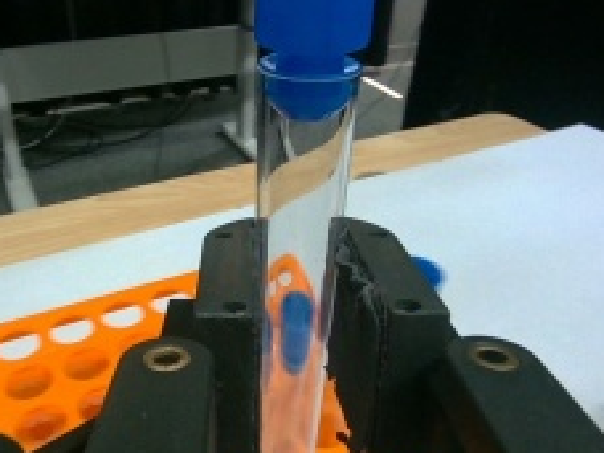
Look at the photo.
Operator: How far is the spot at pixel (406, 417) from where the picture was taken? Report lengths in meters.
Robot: 0.080
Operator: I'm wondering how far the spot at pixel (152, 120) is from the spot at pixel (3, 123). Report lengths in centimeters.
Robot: 66.9
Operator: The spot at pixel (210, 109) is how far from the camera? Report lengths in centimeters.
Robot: 223.4
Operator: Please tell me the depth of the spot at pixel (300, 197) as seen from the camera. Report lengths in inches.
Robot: 2.9
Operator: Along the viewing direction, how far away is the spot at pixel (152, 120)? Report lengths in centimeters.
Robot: 211.1
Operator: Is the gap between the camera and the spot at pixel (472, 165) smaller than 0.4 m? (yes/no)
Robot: No.
